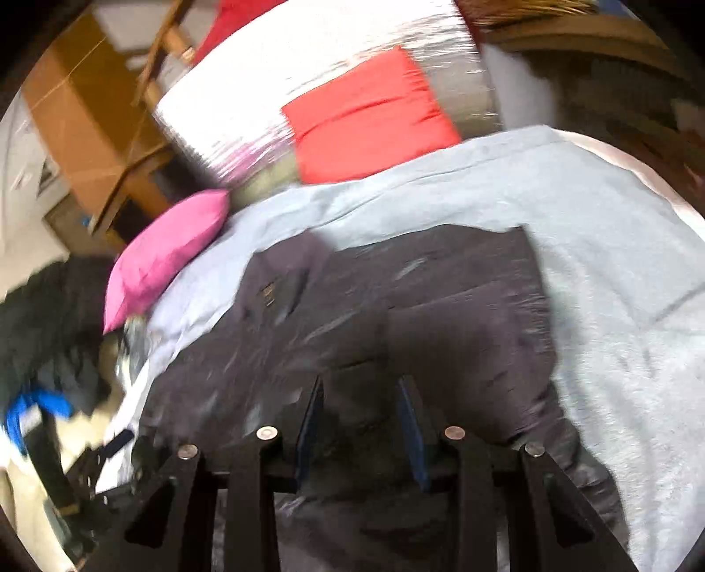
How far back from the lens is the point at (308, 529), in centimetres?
Approximately 13.5cm.
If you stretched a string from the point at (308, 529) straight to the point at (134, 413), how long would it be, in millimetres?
Approximately 562mm.
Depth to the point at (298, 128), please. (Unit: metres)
Approximately 0.619m.
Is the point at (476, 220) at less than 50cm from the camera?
Yes.
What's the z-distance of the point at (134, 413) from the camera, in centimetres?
Approximately 42.5cm.
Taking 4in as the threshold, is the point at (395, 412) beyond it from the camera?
Yes.
